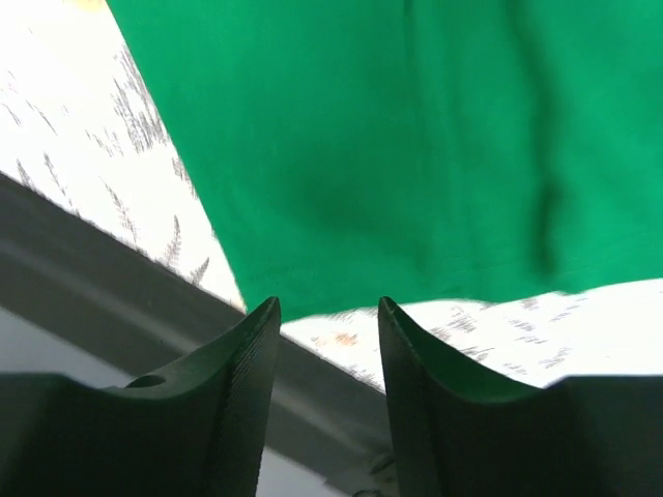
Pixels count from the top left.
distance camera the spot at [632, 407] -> 1.3 inches
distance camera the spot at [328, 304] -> 8.4 inches
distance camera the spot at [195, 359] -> 3.5 inches
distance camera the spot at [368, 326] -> 8.6 inches
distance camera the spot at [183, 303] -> 9.5 inches
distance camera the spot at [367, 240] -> 7.4 inches
